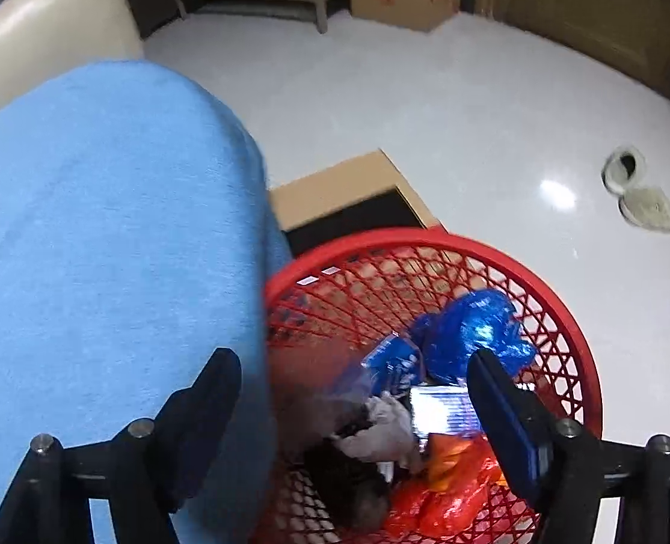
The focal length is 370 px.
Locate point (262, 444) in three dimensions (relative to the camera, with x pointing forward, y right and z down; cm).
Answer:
(15.2, -3.3, 7.8)

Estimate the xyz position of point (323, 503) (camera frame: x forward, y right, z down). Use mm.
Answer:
(232, -10, 169)

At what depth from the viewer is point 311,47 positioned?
4.859 ft

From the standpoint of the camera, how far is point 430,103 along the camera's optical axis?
120.0cm

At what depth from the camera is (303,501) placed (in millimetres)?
229

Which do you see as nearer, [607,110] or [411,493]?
[411,493]

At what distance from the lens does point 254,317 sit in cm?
18.1

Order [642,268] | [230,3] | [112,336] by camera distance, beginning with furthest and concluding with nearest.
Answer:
[230,3], [642,268], [112,336]

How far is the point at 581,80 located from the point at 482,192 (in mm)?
1016

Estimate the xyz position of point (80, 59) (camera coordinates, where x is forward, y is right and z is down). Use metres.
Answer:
(0.548, -0.548, -0.441)

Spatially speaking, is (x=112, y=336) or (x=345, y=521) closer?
(x=112, y=336)

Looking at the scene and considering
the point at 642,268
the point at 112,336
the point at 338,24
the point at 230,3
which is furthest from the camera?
the point at 230,3

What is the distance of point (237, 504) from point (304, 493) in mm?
121

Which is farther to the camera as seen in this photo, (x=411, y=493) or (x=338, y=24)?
(x=338, y=24)

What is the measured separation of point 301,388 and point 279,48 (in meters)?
1.69

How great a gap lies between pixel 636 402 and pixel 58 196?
1.10 m

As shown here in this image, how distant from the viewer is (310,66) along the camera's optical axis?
1388mm

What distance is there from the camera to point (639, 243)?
83.6 cm

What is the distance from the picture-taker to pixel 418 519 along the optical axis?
21.5cm

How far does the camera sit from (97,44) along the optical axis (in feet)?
1.85

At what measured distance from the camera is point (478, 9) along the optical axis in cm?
155.7

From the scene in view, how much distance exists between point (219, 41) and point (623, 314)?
84.21 inches

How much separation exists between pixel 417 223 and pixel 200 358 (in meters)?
0.30
